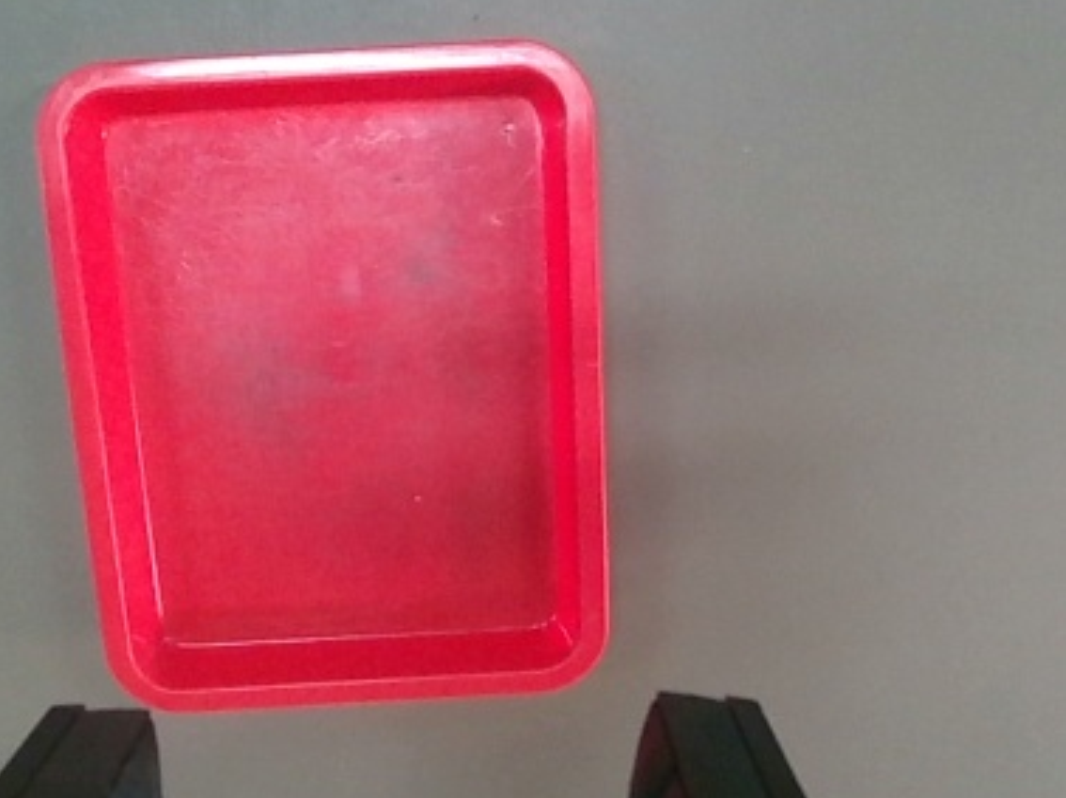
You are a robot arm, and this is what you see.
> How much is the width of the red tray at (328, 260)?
10.3 inches
